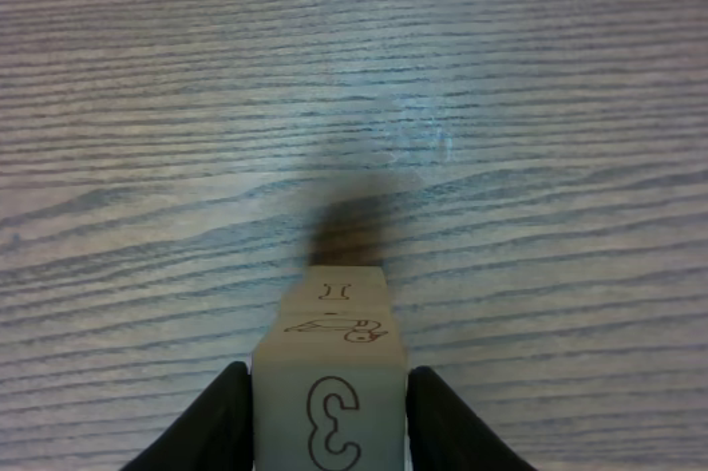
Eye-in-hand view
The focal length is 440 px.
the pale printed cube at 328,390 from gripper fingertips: 1 centimetre
